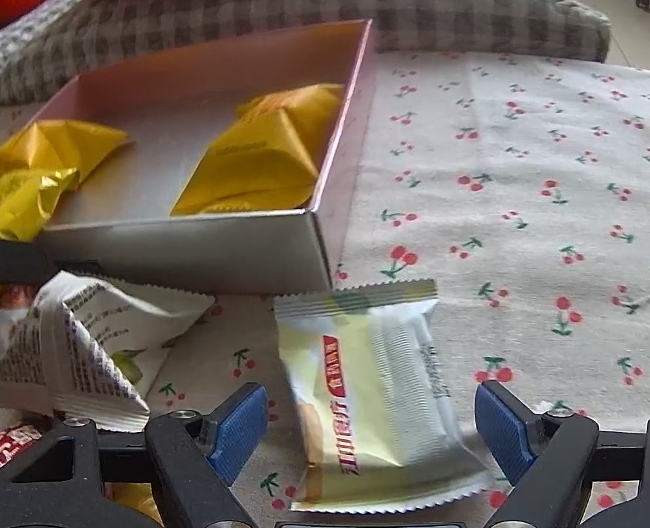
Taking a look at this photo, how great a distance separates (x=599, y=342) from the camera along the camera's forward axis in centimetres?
17.0

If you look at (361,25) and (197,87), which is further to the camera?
(197,87)

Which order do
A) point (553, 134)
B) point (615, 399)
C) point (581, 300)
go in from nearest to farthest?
point (615, 399), point (581, 300), point (553, 134)

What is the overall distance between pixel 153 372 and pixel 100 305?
0.042 m

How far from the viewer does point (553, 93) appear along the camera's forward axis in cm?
29.5

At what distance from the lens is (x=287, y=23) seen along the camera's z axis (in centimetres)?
37.8

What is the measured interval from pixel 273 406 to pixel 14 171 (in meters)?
0.200

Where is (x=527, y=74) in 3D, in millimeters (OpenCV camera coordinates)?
(146, -142, 317)

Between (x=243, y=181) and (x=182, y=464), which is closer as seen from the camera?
(x=182, y=464)

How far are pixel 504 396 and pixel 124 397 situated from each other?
11.9 cm

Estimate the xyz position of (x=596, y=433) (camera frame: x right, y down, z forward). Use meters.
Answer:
(0.052, 0.033, 0.079)

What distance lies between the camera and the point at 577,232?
0.210 m

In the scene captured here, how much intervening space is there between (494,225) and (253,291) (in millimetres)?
116

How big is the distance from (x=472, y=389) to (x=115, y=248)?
162mm

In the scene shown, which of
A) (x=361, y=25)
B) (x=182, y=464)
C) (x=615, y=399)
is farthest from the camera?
(x=361, y=25)

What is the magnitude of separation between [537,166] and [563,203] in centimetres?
3.1

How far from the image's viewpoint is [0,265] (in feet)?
0.530

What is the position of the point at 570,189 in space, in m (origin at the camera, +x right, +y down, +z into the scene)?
(0.128, -0.040, 0.231)

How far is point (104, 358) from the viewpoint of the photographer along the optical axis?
0.500 ft

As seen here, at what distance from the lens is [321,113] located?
0.798ft

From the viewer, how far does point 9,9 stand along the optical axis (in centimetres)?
59.7

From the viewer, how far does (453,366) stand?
177 millimetres

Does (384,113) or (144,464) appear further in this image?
(384,113)
